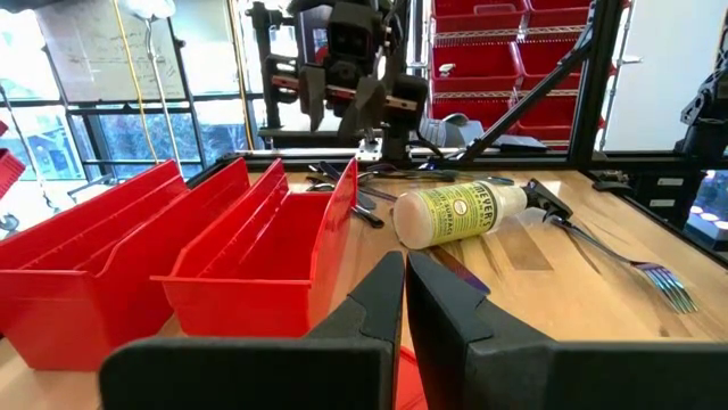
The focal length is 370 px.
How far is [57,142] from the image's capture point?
344.7cm

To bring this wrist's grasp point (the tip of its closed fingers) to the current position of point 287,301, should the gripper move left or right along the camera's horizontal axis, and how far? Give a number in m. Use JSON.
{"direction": "left", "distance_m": 0.064}

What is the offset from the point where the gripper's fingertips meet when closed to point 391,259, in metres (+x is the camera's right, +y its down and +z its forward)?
(-0.003, -0.005, -0.009)

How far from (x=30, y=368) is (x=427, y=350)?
391 millimetres

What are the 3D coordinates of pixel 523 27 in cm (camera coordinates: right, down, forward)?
(102.1, -117.7, 238.0)

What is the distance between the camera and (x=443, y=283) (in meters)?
0.082

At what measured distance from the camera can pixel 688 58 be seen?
8.386 ft

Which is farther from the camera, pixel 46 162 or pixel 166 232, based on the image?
pixel 46 162

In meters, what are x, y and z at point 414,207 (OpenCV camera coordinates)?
(0.057, -0.001, 0.443)

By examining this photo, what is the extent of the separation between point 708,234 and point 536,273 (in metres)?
2.811

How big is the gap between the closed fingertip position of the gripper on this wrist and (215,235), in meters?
0.243

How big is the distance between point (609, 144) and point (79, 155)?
471.2cm

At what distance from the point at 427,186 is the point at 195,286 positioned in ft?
1.615

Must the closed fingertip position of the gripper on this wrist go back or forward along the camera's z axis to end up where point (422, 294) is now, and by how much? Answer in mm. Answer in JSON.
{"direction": "back", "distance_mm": 28}

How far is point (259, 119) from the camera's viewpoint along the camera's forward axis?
3.416m

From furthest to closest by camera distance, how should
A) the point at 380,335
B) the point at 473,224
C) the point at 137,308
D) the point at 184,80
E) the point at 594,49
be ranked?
the point at 184,80 → the point at 594,49 → the point at 473,224 → the point at 137,308 → the point at 380,335

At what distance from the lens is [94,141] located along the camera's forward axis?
3506mm

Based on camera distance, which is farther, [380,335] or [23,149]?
[23,149]

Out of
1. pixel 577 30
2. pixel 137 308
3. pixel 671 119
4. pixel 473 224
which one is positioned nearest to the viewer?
pixel 137 308

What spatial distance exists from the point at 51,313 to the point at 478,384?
0.337m

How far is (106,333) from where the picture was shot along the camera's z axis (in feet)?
0.906

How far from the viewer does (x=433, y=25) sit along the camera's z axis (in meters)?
2.418

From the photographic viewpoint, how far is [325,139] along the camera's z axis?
1249 mm

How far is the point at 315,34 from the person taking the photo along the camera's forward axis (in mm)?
1151

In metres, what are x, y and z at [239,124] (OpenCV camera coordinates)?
(-1.196, -0.786, 3.439)

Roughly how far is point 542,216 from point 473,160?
0.783 ft
